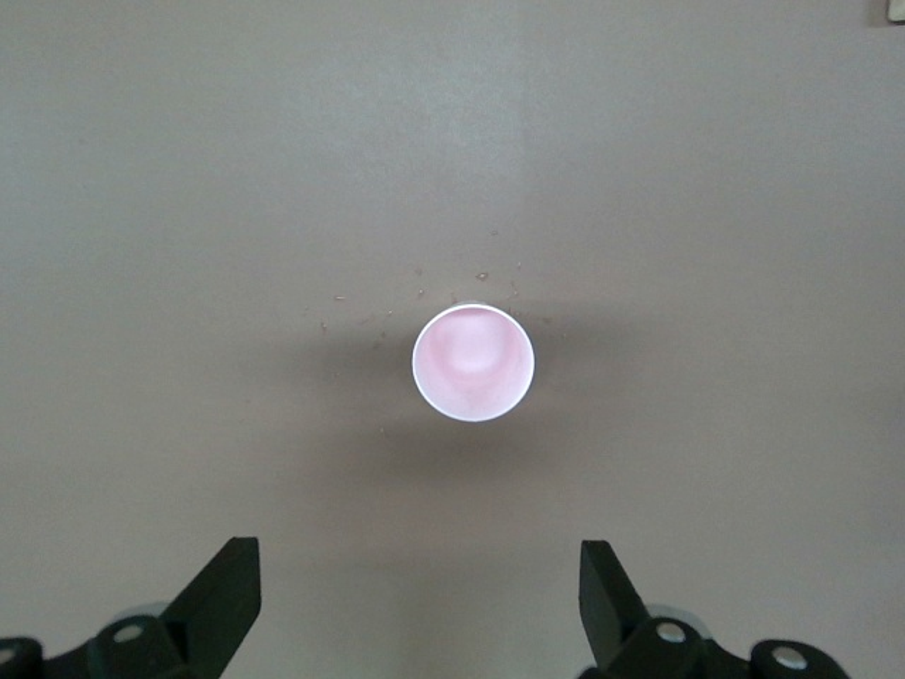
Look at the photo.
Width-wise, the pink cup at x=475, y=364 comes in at 0.08 m.
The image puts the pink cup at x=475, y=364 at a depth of 0.42 m.
